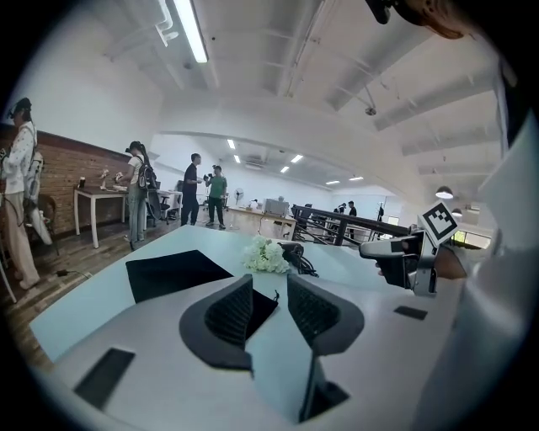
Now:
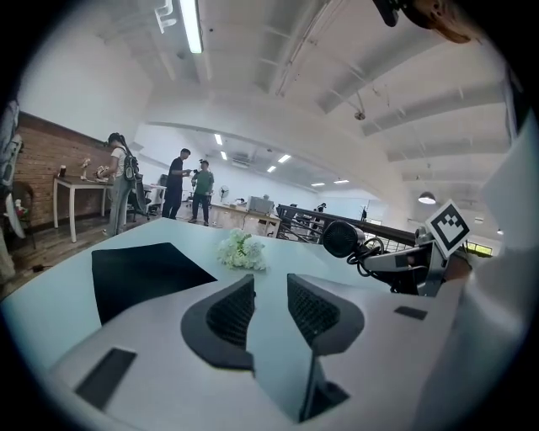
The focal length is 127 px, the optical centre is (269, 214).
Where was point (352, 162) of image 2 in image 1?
[366, 159]
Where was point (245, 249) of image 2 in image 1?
[267, 254]
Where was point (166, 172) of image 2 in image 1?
[182, 179]
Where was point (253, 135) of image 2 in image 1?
[265, 138]
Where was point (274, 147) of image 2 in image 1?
[286, 148]
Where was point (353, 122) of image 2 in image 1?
[364, 118]
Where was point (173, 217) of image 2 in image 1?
[194, 222]
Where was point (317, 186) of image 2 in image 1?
[332, 184]
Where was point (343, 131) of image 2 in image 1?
[354, 128]
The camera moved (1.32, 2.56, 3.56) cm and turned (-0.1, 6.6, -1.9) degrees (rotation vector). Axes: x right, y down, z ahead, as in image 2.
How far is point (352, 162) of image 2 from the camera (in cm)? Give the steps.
Match in image 1: (366, 159)
Lens distortion: too large to triangulate
Depth by eye ~ 290.1 cm
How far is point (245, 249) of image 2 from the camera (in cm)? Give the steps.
Match in image 1: (267, 254)
Lens distortion: small
Without the rotation = (267, 254) rotated by (0.1, -6.6, 1.9) degrees = (251, 254)
Parallax in x = 251 - 245 = 6 px, too small to triangulate
Depth by eye ~ 36.5 cm
